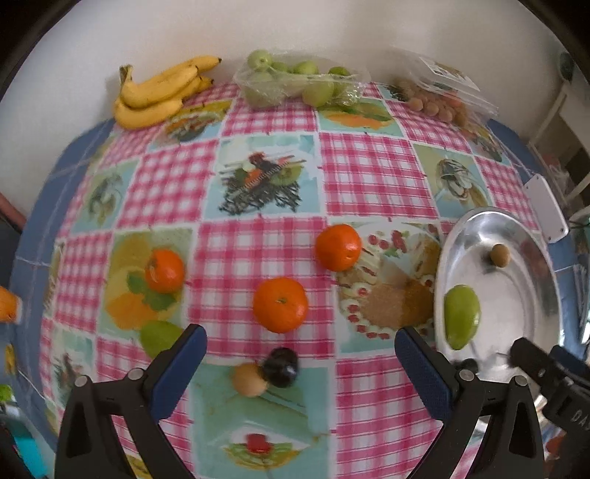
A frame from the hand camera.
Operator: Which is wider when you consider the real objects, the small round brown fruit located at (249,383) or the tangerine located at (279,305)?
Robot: The tangerine.
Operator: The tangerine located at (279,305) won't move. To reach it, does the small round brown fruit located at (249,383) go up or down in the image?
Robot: Up.
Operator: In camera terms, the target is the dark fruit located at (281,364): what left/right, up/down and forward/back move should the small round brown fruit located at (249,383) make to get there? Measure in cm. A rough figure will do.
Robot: Right: 2 cm; up: 1 cm; forward: 0 cm.
